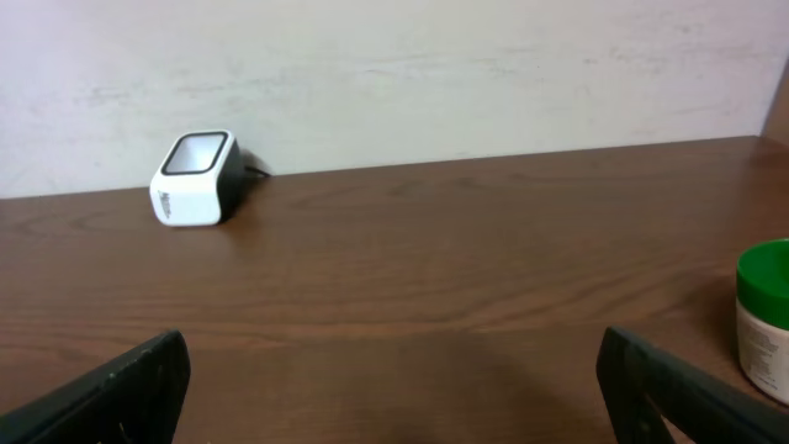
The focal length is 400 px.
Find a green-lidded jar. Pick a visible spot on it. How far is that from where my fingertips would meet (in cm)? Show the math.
Where the fingertips would meet: pixel (390, 367), depth ~ 9.5 cm
Green-lidded jar: pixel (762, 265), depth ~ 24.1 cm
Ahead = object depth - fingertip depth = 24.1 - 9.5 = 14.6 cm
Right of the fingertips ~ 22.7 cm
Down from the fingertips ~ -0.7 cm
Straight-line distance = sqrt(ahead**2 + right**2 + down**2) = sqrt(14.6**2 + 22.7**2 + (-0.7)**2) = 27.0 cm
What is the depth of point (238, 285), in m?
0.40
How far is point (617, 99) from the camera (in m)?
0.57
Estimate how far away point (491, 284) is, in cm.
36.9
